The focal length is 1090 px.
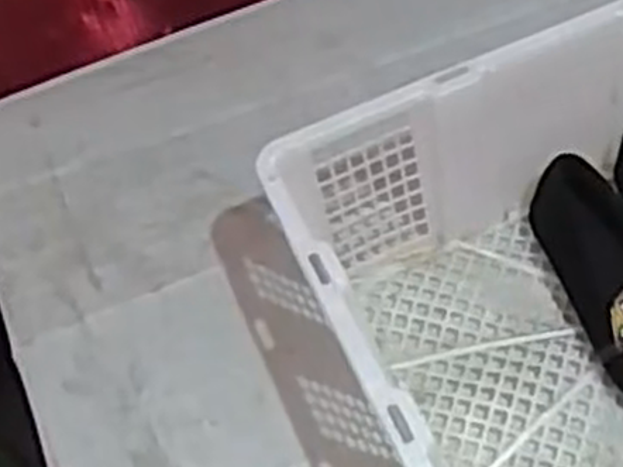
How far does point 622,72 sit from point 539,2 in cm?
23.8

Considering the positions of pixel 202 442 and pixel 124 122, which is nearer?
pixel 202 442

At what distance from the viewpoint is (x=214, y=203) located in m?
0.946

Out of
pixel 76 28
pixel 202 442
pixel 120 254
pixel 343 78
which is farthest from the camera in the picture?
pixel 76 28

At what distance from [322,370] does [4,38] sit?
54.4cm

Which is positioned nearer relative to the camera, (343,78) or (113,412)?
(113,412)

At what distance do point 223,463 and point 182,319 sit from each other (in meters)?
0.125

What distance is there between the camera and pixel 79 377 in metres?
0.865

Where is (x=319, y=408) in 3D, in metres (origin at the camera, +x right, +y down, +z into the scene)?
(0.007, 0.129, 0.830)

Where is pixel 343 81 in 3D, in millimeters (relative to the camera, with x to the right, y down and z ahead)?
(30, -146, 1045)

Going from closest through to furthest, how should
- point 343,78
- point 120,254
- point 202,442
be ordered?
1. point 202,442
2. point 120,254
3. point 343,78

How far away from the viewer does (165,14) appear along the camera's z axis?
1.188 meters

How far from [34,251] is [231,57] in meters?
0.273

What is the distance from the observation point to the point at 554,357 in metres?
0.818

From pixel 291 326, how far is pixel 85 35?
472mm

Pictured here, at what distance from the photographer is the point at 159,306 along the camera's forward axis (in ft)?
2.935

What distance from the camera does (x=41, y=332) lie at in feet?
2.907

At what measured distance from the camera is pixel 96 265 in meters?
0.916

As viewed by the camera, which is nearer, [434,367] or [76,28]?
[434,367]

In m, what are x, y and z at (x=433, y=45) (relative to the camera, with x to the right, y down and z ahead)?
(0.117, -0.181, 1.039)

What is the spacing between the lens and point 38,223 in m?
0.952

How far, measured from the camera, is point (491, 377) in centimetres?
81.9

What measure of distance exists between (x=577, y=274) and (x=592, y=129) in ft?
0.395
